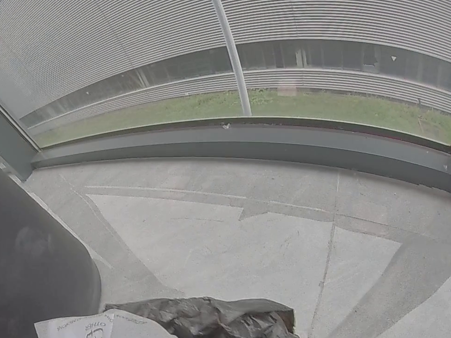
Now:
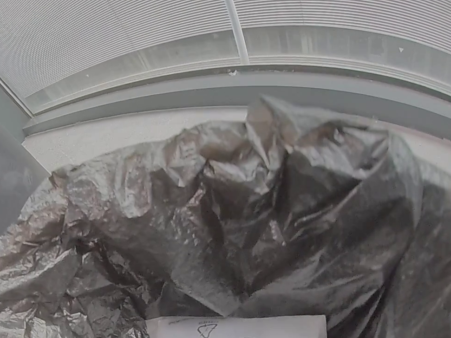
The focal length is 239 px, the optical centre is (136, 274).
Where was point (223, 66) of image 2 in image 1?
[218, 117]
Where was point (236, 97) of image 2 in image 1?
[230, 149]
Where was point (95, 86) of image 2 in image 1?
[100, 128]
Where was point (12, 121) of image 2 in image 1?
[20, 155]
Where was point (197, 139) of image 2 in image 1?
[182, 308]
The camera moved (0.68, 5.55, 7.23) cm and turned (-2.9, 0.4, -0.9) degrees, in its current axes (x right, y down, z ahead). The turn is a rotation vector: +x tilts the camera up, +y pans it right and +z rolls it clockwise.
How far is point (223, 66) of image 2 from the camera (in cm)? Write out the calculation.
Same point in image 1: (218, 117)
Lens distortion: too large to triangulate
Depth by eye ≈ 38.5 cm
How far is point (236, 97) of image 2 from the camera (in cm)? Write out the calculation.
Same point in image 1: (230, 149)
Lens distortion: too large to triangulate
Depth by eye ≈ 38.0 cm
